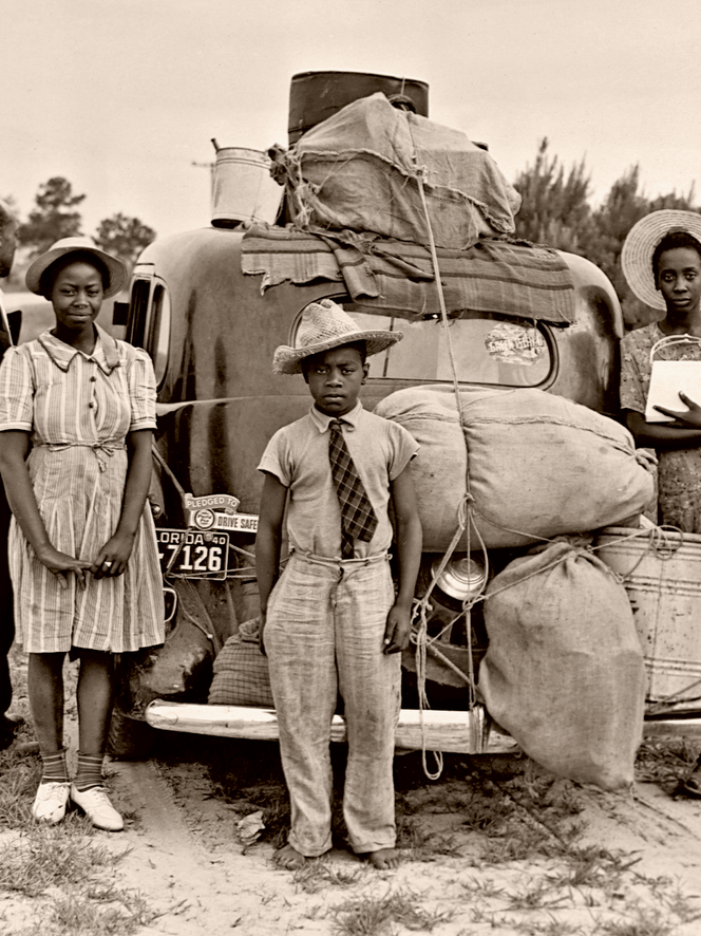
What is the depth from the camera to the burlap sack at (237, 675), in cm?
486.7
